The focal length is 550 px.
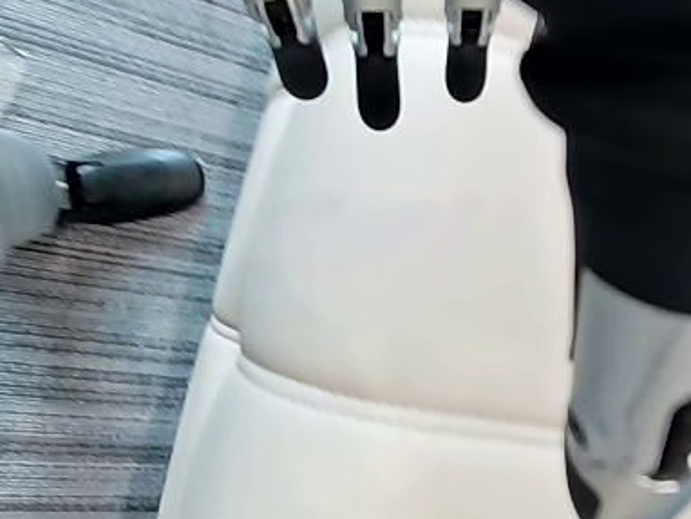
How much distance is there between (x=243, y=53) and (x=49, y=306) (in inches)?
13.46

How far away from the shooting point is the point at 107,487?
64.1cm

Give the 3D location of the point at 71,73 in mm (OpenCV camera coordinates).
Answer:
(-284, -198, 619)

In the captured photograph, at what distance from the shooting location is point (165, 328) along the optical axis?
650 mm

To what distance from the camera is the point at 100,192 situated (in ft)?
2.007

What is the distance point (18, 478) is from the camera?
0.624 meters

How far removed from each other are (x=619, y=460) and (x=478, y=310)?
0.191 meters

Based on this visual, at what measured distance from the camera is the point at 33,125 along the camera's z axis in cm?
61.3

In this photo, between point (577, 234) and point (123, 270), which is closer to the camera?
point (577, 234)

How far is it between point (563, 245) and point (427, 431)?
0.384 feet

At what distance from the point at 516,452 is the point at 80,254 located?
0.515 meters

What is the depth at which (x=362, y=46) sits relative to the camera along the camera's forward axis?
0.159 meters

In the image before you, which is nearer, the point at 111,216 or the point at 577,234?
the point at 577,234

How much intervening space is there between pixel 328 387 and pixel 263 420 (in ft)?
0.138

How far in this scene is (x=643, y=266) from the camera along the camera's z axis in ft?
0.200

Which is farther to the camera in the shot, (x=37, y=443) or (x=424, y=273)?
(x=37, y=443)

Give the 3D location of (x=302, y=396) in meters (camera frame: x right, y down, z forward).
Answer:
(-0.019, 0.066, 0.282)

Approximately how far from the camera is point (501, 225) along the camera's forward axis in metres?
0.272

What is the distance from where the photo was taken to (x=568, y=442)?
0.299 feet

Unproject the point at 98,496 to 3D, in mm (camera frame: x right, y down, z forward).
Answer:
(-247, 240, 639)

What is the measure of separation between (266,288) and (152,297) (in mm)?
360

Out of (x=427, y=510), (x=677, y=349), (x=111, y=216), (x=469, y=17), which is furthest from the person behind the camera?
(x=111, y=216)

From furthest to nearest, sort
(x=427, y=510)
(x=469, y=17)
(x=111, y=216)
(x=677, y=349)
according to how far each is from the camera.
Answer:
(x=111, y=216), (x=427, y=510), (x=469, y=17), (x=677, y=349)
